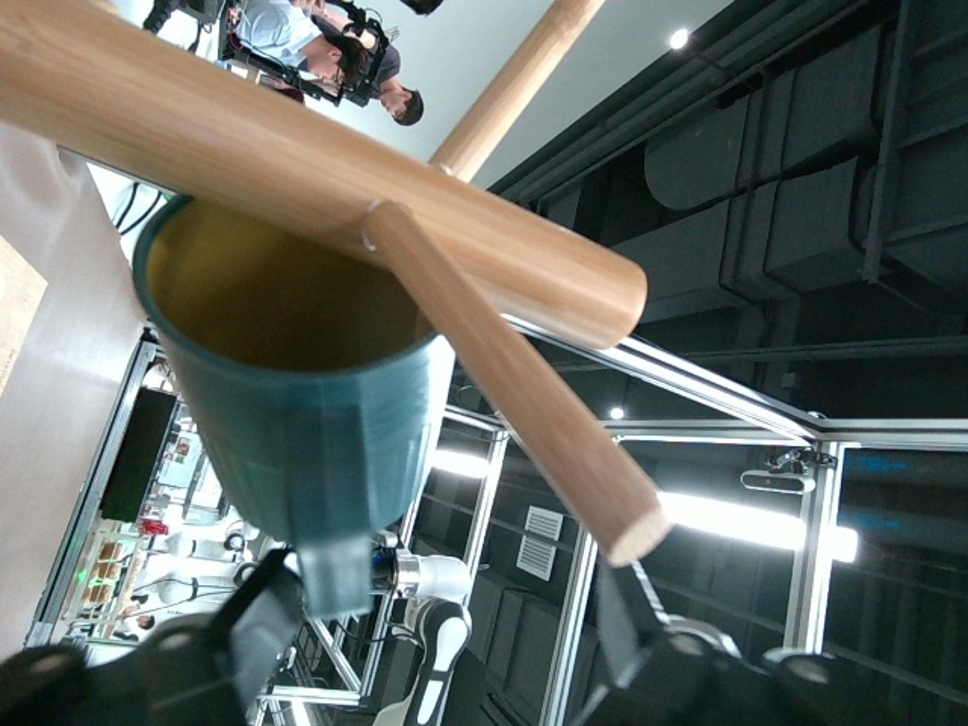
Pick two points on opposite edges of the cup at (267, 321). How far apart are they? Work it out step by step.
Actual size ≈ 8.1 cm
Edges: (179, 197), (402, 512)
Size in the image = √((402 − 179)² + (512 − 197)²) = 386 px
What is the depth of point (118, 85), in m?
0.094
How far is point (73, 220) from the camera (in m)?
0.719
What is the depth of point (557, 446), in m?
0.071
